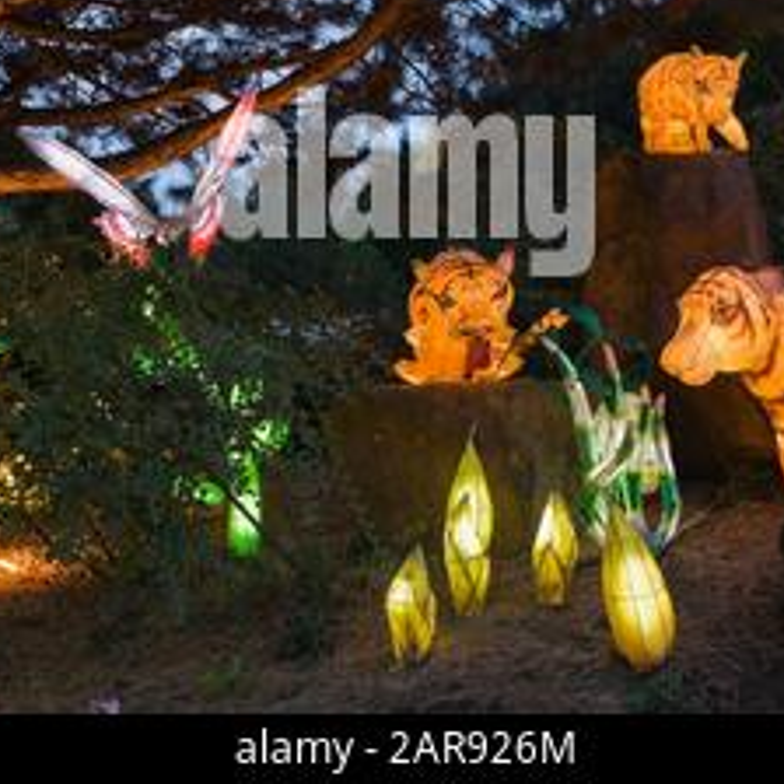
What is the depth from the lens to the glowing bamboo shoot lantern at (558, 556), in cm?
430.5
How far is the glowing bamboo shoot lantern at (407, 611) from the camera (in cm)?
394.9
